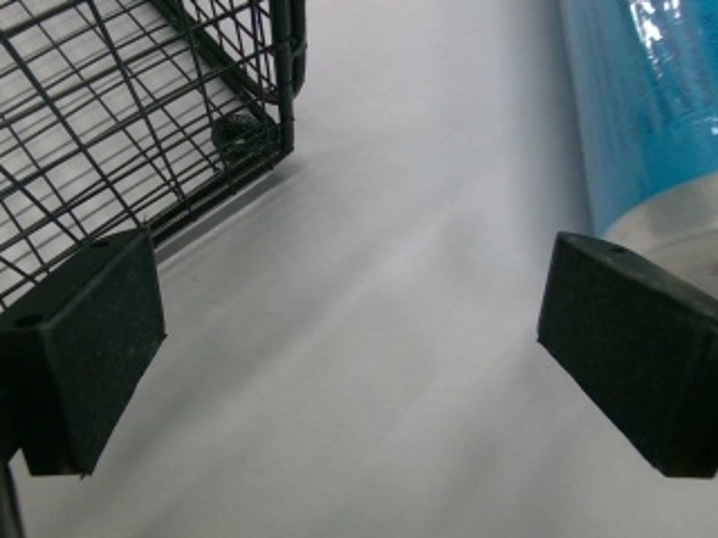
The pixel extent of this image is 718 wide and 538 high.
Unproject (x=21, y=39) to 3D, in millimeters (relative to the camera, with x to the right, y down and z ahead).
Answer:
(-111, -75, 150)

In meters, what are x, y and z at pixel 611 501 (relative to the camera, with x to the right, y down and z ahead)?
(0.060, 0.055, 0.120)

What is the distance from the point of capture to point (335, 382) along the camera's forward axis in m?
0.126

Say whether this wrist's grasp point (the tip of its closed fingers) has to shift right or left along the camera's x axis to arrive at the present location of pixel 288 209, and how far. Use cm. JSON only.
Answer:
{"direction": "left", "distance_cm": 2.1}

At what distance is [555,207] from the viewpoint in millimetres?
148

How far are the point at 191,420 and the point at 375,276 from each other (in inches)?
2.41

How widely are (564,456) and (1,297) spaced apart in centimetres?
14.4

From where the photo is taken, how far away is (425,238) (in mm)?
142

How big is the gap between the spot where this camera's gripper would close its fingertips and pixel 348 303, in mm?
23

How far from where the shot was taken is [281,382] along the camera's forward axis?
0.408ft

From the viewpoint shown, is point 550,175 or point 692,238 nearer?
point 692,238

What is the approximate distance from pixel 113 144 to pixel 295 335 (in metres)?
0.080

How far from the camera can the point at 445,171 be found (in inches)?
5.90

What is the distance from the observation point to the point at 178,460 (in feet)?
0.380

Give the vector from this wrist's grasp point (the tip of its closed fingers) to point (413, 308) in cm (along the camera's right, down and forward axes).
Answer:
(1.4, 0.9, 2.2)

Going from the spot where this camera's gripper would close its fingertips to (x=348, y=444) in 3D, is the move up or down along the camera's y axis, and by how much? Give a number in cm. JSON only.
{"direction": "down", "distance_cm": 4.2}

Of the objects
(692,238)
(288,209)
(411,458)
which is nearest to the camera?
(692,238)

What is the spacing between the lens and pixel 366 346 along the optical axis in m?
0.130

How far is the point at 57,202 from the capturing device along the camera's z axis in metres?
0.134

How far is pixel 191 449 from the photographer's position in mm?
117

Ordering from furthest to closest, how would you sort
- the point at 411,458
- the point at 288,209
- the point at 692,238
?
1. the point at 288,209
2. the point at 411,458
3. the point at 692,238

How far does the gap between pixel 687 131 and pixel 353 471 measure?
0.104m

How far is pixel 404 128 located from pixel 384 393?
81 mm

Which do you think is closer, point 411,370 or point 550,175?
point 411,370

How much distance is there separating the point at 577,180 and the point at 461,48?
0.059 metres

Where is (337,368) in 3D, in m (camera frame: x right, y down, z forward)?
(-0.006, 0.026, 0.127)

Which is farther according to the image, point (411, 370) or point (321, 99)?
point (321, 99)
